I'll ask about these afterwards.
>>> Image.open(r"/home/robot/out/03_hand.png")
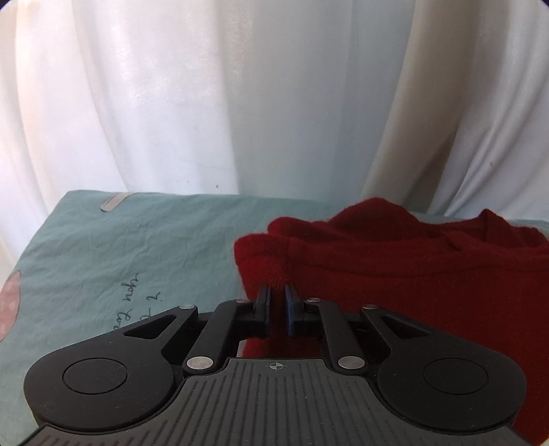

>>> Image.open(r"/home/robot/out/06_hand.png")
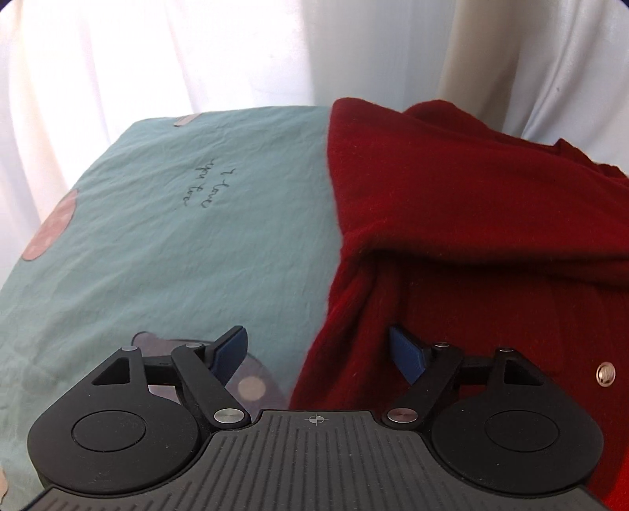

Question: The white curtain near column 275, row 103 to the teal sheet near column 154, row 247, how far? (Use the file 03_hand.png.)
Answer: 21.9 centimetres

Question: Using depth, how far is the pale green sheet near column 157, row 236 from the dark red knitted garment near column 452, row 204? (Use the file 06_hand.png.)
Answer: 23.9 centimetres

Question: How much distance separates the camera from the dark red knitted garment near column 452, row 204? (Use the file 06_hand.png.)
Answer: 18.3 centimetres

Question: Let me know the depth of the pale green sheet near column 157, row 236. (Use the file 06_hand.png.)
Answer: 23.7 centimetres

